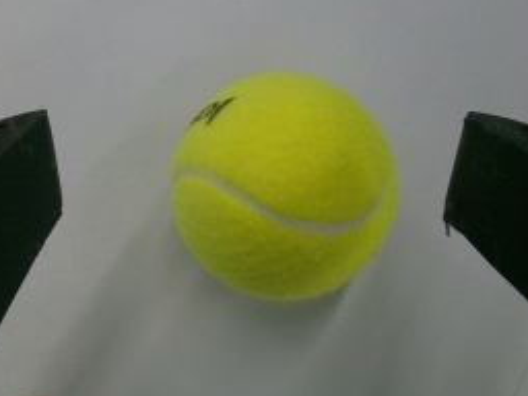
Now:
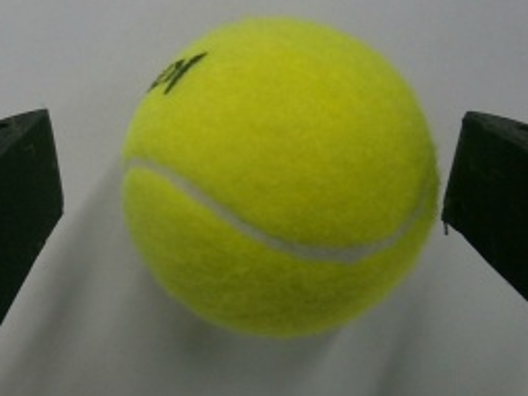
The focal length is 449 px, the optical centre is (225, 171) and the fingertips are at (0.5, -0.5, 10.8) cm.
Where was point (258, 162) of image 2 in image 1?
[270, 167]
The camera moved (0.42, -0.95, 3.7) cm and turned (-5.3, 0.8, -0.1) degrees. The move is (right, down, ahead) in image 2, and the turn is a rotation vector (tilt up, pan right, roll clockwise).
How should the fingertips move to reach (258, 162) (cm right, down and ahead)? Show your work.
Same point in image 1: (270, 167)
Lens distortion: small
With the camera's turn undone = (270, 167) rotated by (5.3, -0.8, 0.1) degrees = (264, 125)
Shift in y = 125 - 162 = -37 px
Pixels from centre = 125 - 171 = -46 px
Depth = (focal length * move down - pixels from centre * move ahead) / shift = (449 * (-0.95) - (-46) * 3.7) / (-37) = (-426.55 - (-170.2)) / (-37) = -256.35 / (-37) = 6.9 cm
Right of the camera = (x - centre x) * depth / focal length = (258 - 225) * 6.9 / 449 = 0.5 cm
Down from the camera = (y - centre y) * depth / focal length = (162 - 171) * 6.9 / 449 = -0.1 cm
From the fingertips = (right, down, depth) - fingertips = (0.5, -0.1, 6.9) - (0.5, -0.5, 10.8) = (0.0, 0.4, -3.9) cm
If I closed now, would that point be between the fingertips? maybe
